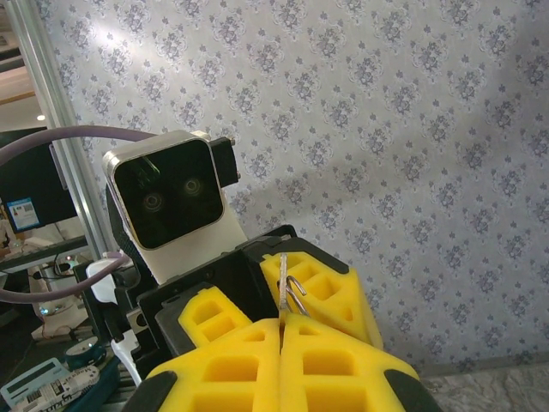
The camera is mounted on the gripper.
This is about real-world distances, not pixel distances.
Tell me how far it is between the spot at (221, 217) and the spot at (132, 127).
59.9 cm

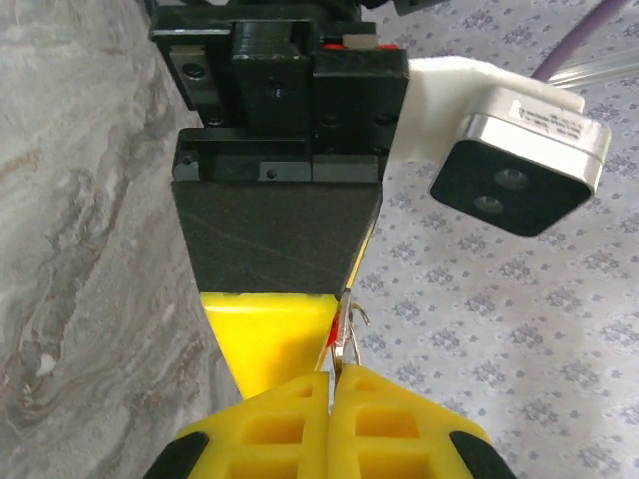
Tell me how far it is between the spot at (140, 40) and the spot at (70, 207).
29.7 cm

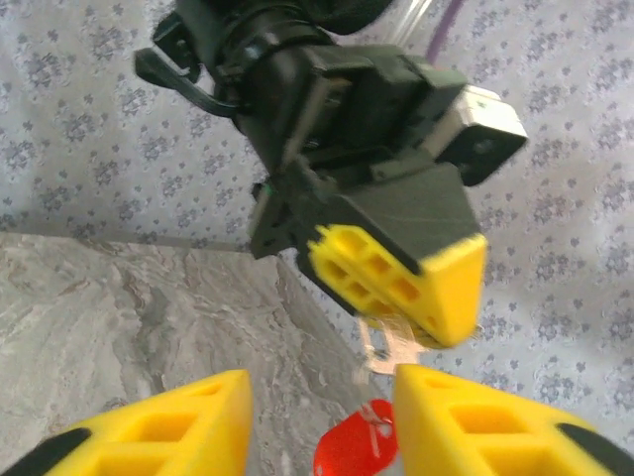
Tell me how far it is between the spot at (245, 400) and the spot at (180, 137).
65.8 cm

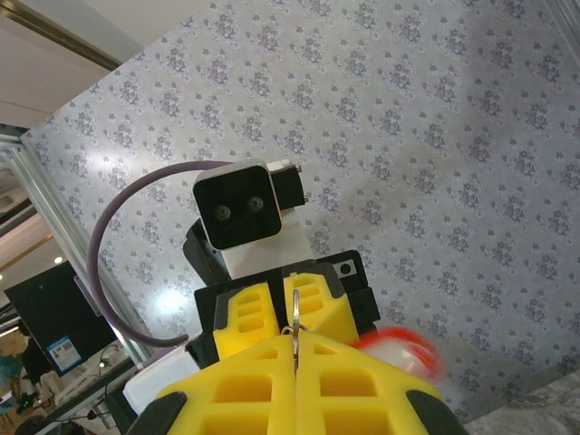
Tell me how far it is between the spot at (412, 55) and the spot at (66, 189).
74.6 cm

